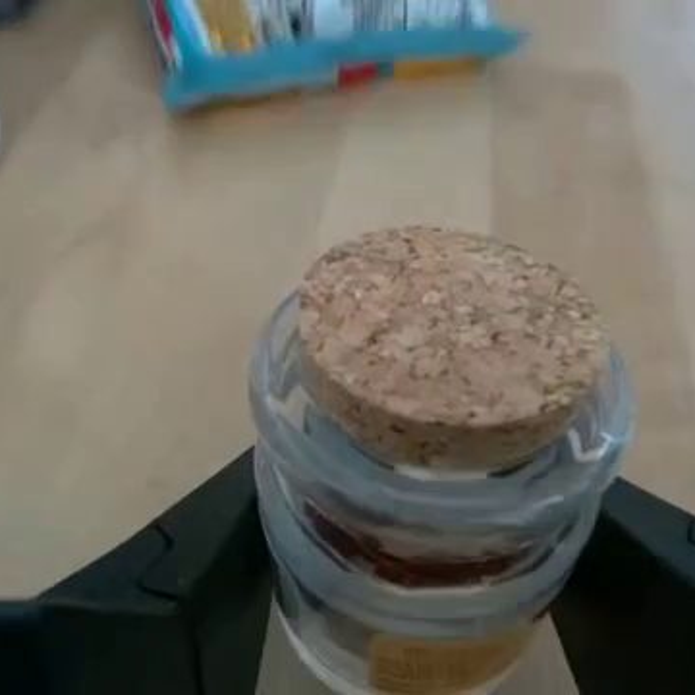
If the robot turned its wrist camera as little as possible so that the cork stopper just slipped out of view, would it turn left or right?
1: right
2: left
2
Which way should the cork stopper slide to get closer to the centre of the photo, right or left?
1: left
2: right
1
